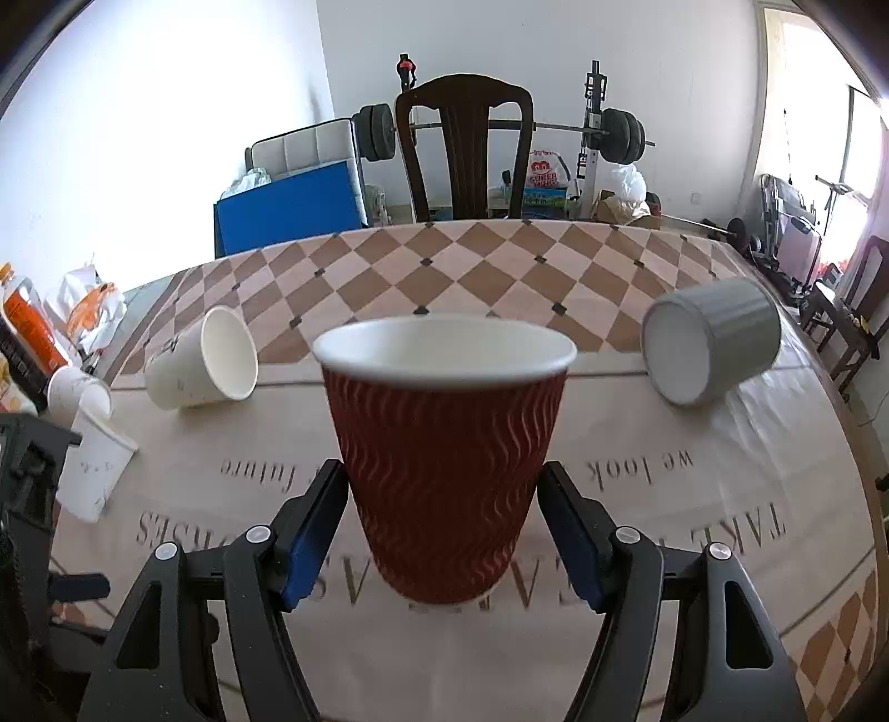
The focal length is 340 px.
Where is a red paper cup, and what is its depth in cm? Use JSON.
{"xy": [445, 407], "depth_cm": 7.6}
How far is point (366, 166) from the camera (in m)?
1.824
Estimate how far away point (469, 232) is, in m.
0.381
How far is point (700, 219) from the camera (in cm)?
188.7
